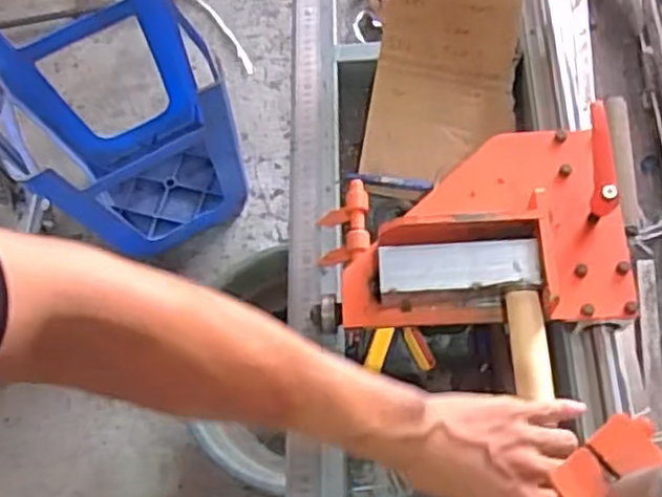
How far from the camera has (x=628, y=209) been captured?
137.4 centimetres

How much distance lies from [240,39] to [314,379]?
1.342 m

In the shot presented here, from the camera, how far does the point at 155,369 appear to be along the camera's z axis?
0.386 meters

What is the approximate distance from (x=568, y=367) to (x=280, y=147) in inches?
38.57

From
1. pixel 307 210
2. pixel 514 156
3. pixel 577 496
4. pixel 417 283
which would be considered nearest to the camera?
pixel 577 496

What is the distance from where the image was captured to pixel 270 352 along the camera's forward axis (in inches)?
16.90

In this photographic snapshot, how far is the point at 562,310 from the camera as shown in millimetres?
603

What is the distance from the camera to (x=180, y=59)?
136.5cm

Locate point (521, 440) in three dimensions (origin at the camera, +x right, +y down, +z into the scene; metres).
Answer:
(0.130, 0.131, 0.497)

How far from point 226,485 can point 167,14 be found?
832 millimetres

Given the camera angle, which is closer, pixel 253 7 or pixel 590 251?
pixel 590 251

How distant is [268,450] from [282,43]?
896mm

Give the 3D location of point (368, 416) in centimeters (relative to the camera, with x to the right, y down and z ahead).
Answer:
(2.4, 10.6, 46.3)

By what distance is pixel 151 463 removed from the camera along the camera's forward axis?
1.311 meters

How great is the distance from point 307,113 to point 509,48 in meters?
0.225

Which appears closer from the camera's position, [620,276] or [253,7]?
[620,276]

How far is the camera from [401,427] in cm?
47.9

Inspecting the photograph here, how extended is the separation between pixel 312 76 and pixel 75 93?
102.0 cm

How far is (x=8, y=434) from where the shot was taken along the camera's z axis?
1373 mm

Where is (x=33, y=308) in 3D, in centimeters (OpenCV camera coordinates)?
(-13.5, 2.7, 33.8)

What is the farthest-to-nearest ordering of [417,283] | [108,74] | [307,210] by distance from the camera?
[108,74], [307,210], [417,283]

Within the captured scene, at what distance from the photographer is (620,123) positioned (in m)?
1.413

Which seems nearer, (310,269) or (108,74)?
(310,269)
